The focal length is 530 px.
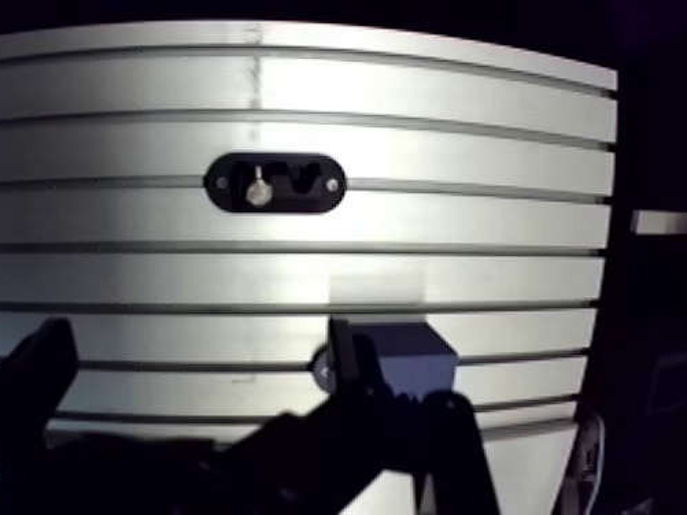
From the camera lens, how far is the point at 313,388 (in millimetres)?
430

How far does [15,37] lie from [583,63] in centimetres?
47.7

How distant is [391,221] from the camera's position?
1.359 feet

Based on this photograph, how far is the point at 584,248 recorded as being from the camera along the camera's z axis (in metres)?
0.46

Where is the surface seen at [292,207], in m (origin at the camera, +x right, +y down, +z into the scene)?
(-0.037, -0.036, 0.382)

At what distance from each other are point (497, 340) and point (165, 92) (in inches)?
13.66

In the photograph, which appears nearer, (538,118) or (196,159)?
(196,159)

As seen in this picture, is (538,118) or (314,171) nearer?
(314,171)

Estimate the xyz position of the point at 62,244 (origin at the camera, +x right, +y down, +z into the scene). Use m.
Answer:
(-0.219, -0.011, 0.370)

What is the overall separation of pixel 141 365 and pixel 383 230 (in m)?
0.23

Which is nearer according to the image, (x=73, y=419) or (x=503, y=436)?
(x=73, y=419)

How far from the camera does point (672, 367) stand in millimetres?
1403

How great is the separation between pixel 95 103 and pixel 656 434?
1.79 metres

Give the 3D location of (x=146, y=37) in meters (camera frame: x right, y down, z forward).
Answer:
(-0.143, -0.166, 0.347)

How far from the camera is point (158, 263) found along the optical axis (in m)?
0.39

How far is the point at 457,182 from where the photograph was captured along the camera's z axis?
0.42 m

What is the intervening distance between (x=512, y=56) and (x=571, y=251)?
185 mm

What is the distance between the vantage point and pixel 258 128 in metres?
0.38

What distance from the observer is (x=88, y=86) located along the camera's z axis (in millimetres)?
347

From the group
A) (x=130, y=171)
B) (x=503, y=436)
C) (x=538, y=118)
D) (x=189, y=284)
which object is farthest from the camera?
(x=503, y=436)

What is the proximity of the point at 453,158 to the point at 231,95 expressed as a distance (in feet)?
0.59

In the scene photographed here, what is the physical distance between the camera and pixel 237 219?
1.280 feet

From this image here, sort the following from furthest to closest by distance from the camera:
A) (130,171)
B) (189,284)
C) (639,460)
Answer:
(639,460), (189,284), (130,171)
